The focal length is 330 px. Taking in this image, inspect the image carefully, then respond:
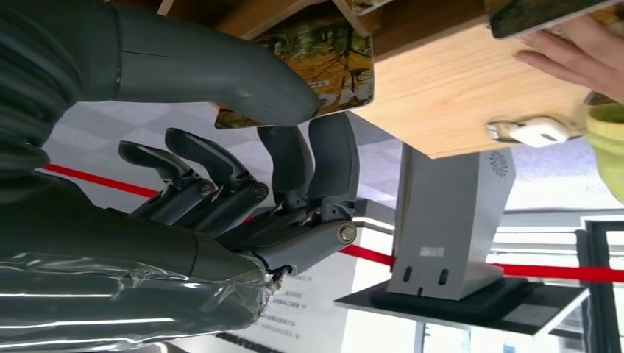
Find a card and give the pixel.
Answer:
(335, 62)

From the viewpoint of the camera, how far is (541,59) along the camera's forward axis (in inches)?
12.10

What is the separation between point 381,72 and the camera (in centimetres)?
35.3

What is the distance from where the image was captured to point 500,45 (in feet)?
1.013
